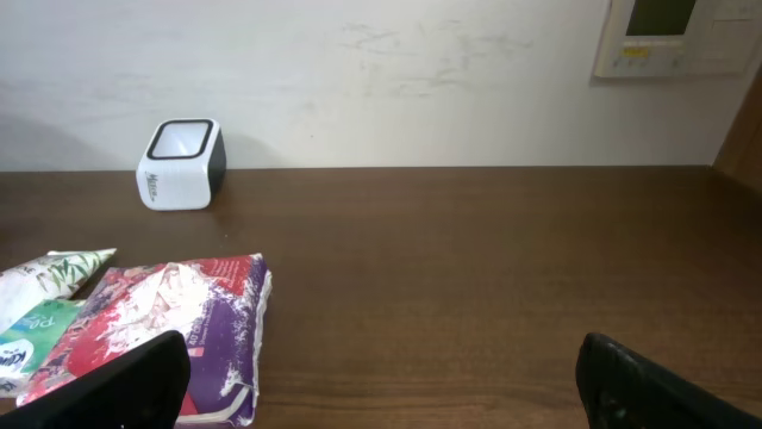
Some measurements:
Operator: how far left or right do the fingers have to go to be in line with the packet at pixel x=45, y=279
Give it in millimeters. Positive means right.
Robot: -273
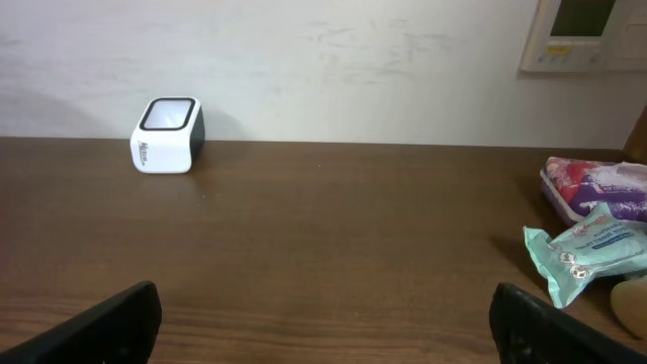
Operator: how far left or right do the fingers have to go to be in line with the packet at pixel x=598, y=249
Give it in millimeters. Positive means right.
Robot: 260
